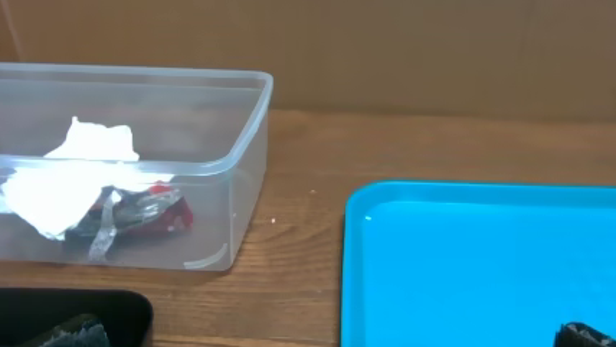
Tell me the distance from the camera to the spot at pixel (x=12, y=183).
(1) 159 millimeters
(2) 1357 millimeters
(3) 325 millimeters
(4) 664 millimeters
(3) 325 millimeters
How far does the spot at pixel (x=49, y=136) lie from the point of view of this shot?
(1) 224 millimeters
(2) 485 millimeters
(2) 485 millimeters
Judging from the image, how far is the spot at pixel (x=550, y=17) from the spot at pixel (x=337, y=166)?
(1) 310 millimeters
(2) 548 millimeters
(1) 310 millimeters
